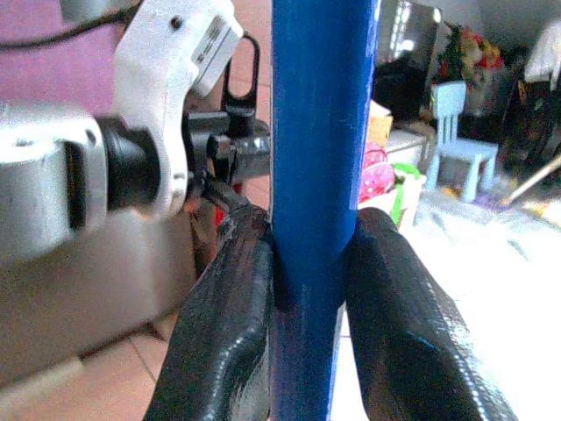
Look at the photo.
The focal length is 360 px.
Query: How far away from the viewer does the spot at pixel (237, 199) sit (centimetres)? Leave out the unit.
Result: 20.0
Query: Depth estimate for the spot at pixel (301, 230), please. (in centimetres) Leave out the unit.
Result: 7.7
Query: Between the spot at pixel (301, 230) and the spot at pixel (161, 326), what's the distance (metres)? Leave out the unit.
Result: 1.073
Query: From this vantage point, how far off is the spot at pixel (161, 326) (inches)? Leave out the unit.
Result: 40.6
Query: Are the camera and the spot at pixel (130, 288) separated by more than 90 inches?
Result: No
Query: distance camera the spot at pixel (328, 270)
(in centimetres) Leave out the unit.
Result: 8.2
